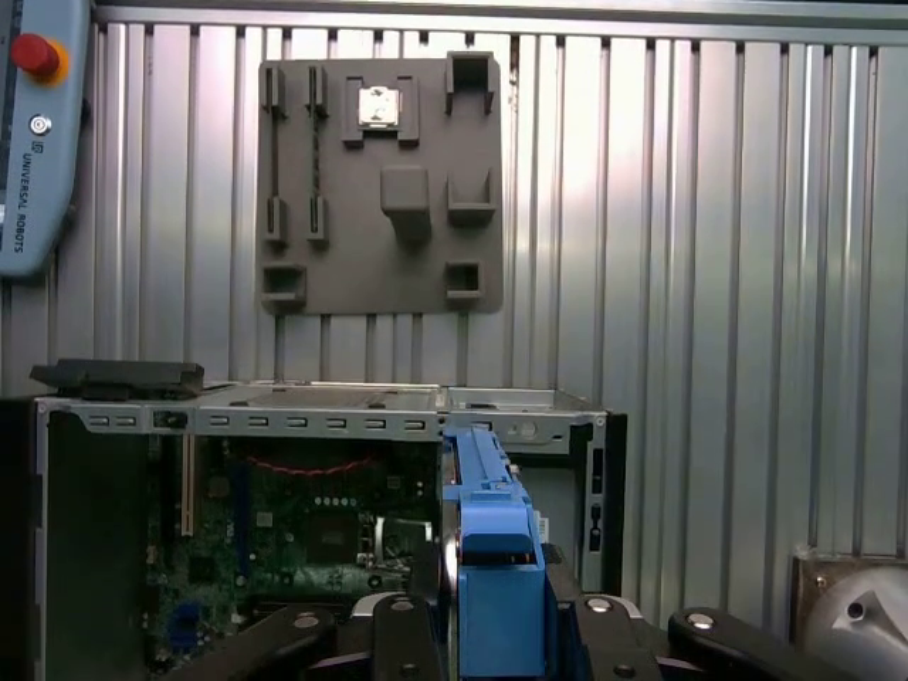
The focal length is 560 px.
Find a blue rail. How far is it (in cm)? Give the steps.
Position in the image: (490, 546)
Endpoints: (459, 555), (541, 548)
Size in the image = √((541 − 459)² + (555 − 548)²) = 82 px
Physical size ≈ 2.0 cm
Depth = focal length × physical size ÷ size in the image = 560 × 2.0 ÷ 82 = 13.7 cm
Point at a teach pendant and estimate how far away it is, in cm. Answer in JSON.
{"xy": [36, 126], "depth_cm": 44.6}
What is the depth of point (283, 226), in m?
0.465
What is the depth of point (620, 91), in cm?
49.2
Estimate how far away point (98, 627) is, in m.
0.407
